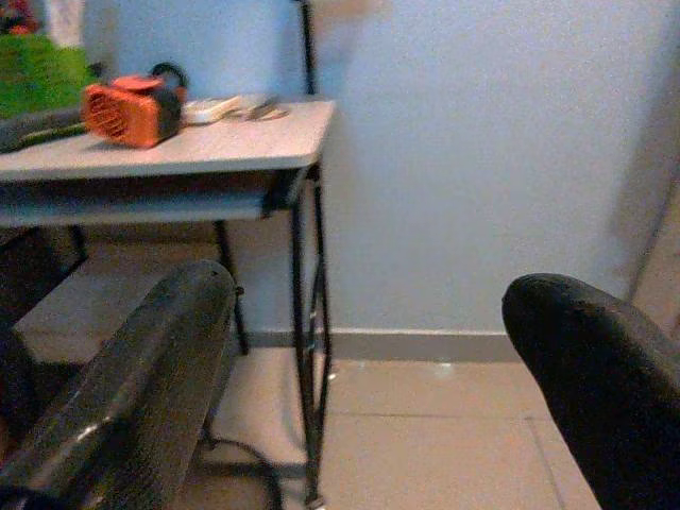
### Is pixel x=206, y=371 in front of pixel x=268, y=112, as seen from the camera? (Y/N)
Y

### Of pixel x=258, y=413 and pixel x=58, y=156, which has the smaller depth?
Pixel x=58, y=156 is in front.

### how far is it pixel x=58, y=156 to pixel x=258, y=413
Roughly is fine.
I get 68 cm.

